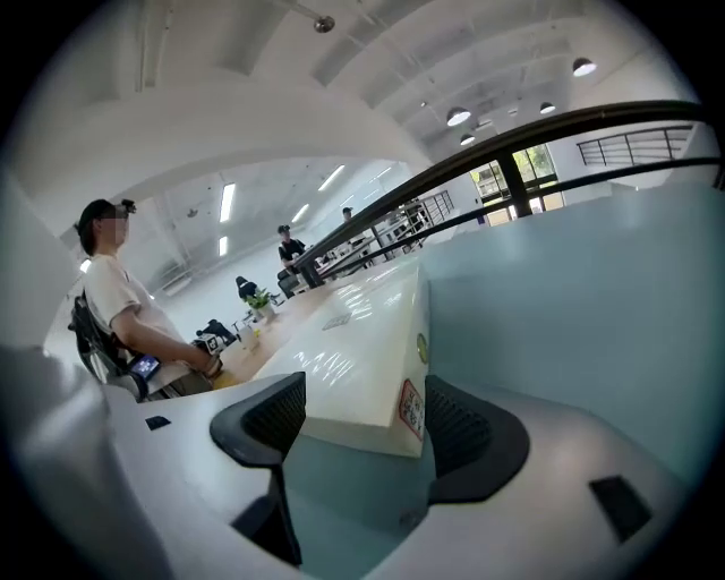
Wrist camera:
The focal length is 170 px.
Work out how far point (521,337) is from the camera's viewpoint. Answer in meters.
0.13 m.
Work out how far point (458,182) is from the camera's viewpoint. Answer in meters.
5.01 m.
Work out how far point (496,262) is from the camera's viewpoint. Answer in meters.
0.27 m.
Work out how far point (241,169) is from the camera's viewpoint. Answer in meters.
2.66 m.
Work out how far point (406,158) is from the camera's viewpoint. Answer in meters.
3.80 m.
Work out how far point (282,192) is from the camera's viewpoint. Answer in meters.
4.37 m.
